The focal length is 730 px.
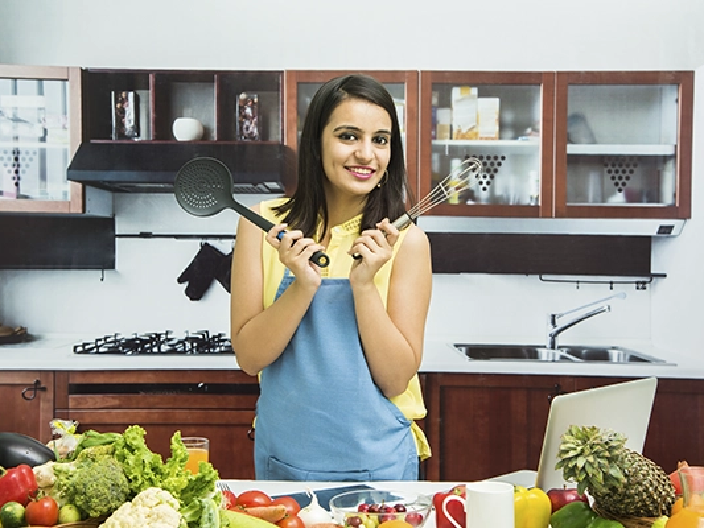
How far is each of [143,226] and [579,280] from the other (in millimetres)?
1690

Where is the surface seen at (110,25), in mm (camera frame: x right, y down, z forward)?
(-884, -872, 2632)

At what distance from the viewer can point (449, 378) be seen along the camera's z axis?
2.43 meters

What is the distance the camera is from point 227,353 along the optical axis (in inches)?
99.5

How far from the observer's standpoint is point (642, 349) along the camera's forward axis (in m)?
2.78

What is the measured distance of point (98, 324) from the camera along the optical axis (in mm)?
2758

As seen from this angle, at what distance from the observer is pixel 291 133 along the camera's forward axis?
8.50ft

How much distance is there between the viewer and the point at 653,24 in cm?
265

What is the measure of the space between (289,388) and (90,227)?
5.35ft

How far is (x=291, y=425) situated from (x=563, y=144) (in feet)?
5.39

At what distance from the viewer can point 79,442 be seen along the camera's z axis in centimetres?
89

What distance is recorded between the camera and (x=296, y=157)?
8.51 ft

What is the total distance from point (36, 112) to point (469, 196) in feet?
5.21

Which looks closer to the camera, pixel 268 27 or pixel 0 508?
pixel 0 508

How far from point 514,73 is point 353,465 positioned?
1713mm

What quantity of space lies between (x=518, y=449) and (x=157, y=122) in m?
1.69

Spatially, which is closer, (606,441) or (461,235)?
(606,441)

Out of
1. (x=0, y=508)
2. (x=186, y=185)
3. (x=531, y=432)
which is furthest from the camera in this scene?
(x=531, y=432)

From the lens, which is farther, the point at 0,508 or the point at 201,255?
the point at 201,255

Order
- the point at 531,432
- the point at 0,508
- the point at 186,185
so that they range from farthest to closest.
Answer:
the point at 531,432, the point at 186,185, the point at 0,508

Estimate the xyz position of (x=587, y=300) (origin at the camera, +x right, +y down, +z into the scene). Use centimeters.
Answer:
(90, 14, 283)

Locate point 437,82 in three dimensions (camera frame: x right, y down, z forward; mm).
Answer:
(306, -649, 2611)

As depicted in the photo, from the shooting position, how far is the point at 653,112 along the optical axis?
2.64m
